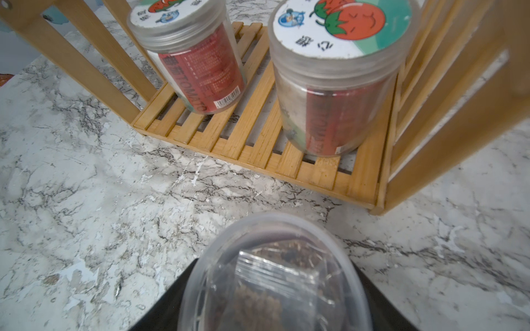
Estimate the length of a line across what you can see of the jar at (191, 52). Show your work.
Actual span ≈ 7.7 cm
Opposite edges: (154, 63), (235, 41)
Span in pixels = sqrt((235 - 154)^2 + (63 - 41)^2) = 84 px
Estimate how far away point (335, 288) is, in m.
0.074
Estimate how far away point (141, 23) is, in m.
0.145
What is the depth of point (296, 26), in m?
0.109
